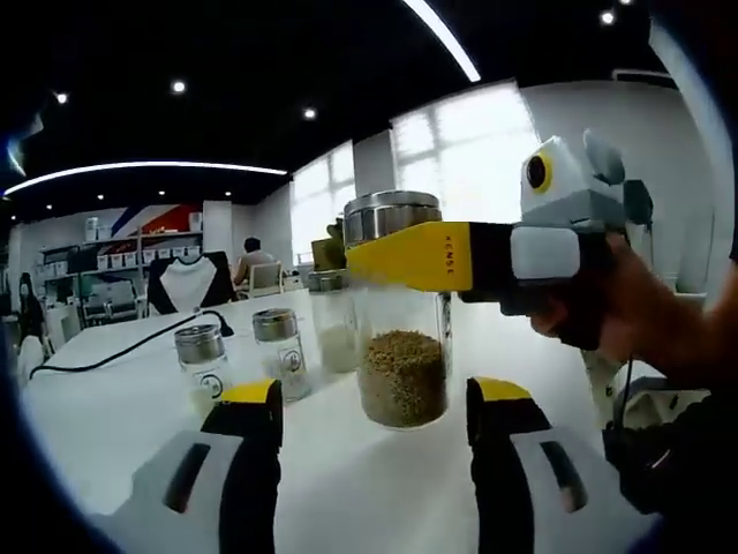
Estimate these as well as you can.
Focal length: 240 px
Please tell me the depth of the seasoning bottle located at (400, 335) as seen from the camera. Reply in plain English.
It's 0.103 m away.

Estimate the distance between the camera and the small jars located at (202, 358). Reply in plain English.
It's roughly 0.144 m from the lens.

Is pixel (292, 244) further away from the camera than pixel (352, 144)? Yes or no?
yes

Quick sanity check: pixel (352, 454) more than 0.22 m out from the camera? Yes or no?
no

